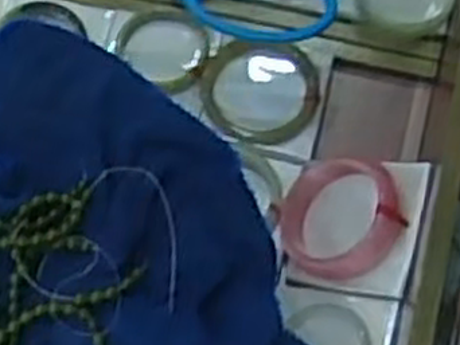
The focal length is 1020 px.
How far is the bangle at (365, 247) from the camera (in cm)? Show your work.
Edge pixels: (279, 221), (408, 221)
Actual size ≈ 7.7 cm
Size in pixels = 408 - 279 = 129 px
Depth = focal length * actual size / size in pixels = 1020 * 7.7 / 129 = 60.9 cm
